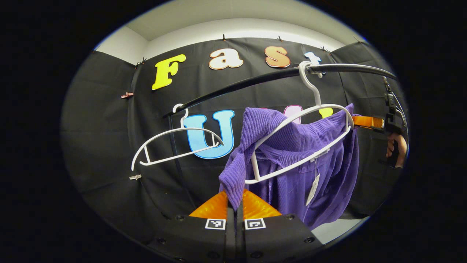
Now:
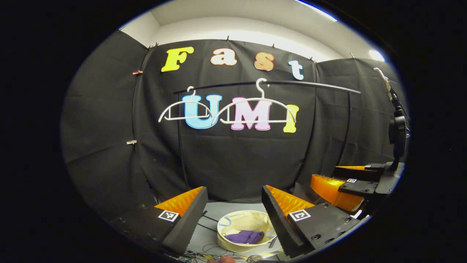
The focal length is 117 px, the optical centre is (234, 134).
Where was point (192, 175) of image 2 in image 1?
hidden
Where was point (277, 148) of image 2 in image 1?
hidden
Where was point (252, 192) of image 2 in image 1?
hidden
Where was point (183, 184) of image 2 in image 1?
hidden
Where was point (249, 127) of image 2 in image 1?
hidden
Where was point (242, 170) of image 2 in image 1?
hidden
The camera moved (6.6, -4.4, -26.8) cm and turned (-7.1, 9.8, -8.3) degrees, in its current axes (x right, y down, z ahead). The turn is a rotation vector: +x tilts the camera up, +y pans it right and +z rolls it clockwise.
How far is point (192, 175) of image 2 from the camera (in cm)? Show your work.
Same point in image 1: hidden, so can't triangulate
Depth by eye ≈ 99.2 cm
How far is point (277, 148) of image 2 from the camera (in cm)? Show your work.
Same point in image 1: hidden, so can't triangulate
Depth by eye ≈ 102.5 cm
